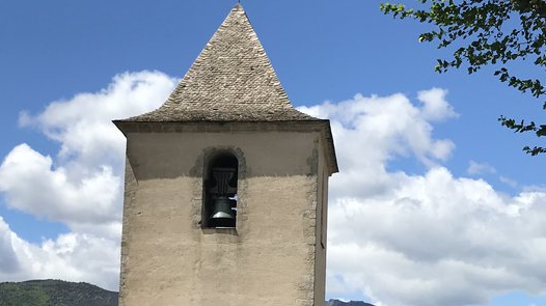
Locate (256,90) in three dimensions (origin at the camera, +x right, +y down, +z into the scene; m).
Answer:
(-0.30, -1.16, 16.74)

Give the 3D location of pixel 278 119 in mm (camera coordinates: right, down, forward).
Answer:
(100, -581, 15670)

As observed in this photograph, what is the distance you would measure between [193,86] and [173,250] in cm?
331

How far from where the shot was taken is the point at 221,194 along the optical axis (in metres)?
16.1

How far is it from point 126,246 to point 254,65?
14.0 feet

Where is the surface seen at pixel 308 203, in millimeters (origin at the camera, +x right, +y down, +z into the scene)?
(624, 886, 15582)

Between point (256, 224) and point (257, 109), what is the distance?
2.12m

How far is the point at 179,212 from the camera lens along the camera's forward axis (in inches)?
622

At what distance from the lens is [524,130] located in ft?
39.7

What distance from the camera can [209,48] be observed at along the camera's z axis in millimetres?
17859

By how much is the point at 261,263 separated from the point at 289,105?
2989 mm

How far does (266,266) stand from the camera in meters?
15.4

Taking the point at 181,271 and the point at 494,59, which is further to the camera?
the point at 181,271

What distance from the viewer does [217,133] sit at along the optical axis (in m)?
16.1

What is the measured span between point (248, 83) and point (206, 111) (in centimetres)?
112

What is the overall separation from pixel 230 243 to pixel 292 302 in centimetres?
149

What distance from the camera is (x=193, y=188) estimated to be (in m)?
15.9

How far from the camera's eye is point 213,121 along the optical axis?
1592 cm

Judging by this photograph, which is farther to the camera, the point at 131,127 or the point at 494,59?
the point at 131,127

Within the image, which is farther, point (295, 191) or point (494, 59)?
point (295, 191)

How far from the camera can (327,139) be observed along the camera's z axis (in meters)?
16.5
